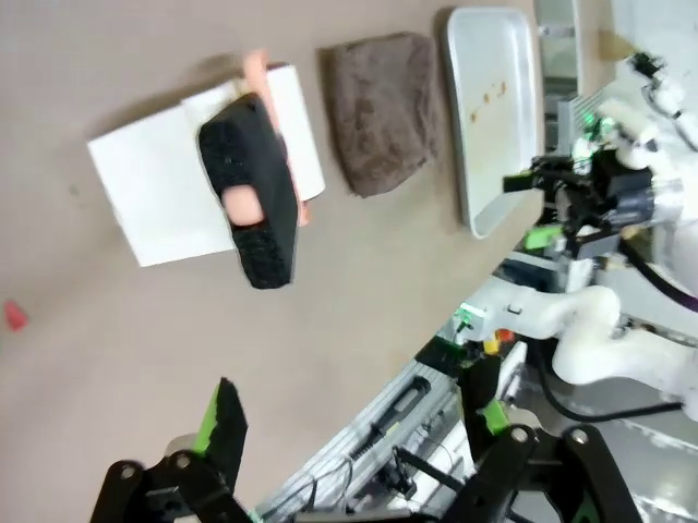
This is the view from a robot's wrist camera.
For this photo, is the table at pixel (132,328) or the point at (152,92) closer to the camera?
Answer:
Pretty sure it's the point at (152,92).
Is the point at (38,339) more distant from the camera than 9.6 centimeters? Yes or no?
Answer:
yes
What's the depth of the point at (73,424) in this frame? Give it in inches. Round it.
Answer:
The depth is 10 inches.
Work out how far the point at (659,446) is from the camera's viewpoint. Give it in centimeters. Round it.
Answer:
It's roughly 234 centimeters from the lens.
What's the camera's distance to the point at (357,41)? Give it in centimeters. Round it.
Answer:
35 centimeters.
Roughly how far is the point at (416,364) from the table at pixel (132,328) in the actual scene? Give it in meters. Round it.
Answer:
~0.76 meters
